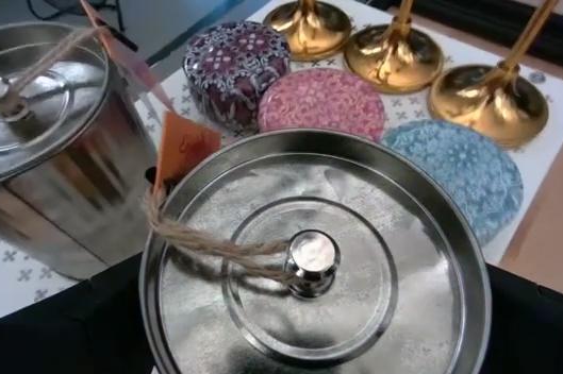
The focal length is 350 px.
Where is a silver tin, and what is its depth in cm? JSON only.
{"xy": [35, 169], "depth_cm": 10.1}
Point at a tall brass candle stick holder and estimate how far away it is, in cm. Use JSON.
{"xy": [393, 53], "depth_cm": 22.1}
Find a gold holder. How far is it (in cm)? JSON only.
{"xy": [314, 24], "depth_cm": 24.0}
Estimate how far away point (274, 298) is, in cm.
7.9
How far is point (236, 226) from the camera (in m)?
0.09
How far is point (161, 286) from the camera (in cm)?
8.1
